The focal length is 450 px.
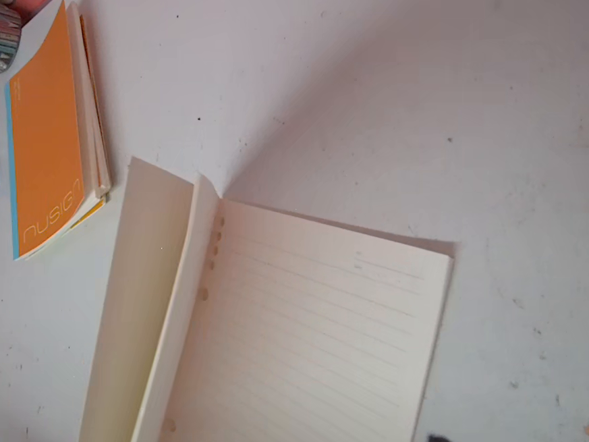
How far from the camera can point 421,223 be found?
0.777 ft

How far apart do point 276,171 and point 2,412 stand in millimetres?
437

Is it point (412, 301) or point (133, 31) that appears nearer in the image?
point (412, 301)

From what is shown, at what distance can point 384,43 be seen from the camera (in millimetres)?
258

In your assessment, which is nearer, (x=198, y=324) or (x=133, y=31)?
(x=198, y=324)

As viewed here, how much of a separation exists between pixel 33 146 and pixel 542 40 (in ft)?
1.447

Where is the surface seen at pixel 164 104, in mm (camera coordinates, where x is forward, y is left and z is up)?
(360, 109, 90)

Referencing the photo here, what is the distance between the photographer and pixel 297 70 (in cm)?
28.8

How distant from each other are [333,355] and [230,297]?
0.079m

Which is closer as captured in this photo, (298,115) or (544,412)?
(544,412)

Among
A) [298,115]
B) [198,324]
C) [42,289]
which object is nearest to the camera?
[298,115]

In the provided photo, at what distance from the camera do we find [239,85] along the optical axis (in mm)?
315

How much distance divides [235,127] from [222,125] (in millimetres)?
12

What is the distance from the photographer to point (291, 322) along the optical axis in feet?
0.888

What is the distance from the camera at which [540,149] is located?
21.5cm

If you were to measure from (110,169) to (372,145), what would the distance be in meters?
0.254

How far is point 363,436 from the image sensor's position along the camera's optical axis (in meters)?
0.241

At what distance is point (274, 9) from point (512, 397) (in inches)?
9.62

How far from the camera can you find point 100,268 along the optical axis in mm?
388

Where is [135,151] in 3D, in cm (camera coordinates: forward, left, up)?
(37.4, 13.9, 5.7)

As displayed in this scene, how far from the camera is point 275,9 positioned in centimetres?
30.5

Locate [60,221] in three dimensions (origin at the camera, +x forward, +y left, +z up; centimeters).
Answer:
(39.7, 22.3, -0.1)

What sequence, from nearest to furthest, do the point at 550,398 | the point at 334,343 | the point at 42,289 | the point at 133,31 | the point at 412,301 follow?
the point at 550,398 → the point at 412,301 → the point at 334,343 → the point at 133,31 → the point at 42,289
